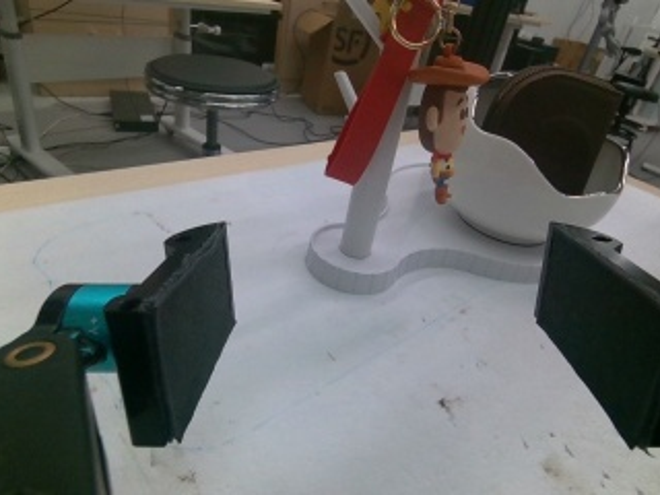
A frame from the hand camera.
what is distance of the keychain at pixel 440,97 to the camera
[A] 4 inches
[B] 8 inches
[C] 2 inches
[D] 1 inch
B
Estimate depth: the round white cup at pixel 539,194.
[A] 11 inches
[B] 22 inches
A
How far is the thin upright post at pixel 370,194 from where the picture was taken?
[A] 16 inches
[B] 10 inches
B
In terms of distance to the camera, which is greater: the red strap at pixel 374,110 or the spot at pixel 456,469?
[A] the spot at pixel 456,469
[B] the red strap at pixel 374,110
B
What's the camera's distance to the spot at pixel 646,215?
[A] 29 inches
[B] 19 inches
B
how far away is the spot at pixel 201,93 from the camera in this shot
[A] 74 inches
[B] 40 inches
B
